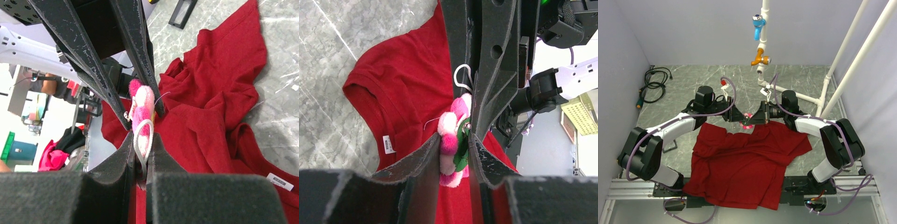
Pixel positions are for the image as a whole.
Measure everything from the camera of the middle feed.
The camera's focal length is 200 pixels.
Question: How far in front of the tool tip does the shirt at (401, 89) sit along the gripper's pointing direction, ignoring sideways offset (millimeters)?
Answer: 141 mm

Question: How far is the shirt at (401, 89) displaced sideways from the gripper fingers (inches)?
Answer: 3.5 in to the left

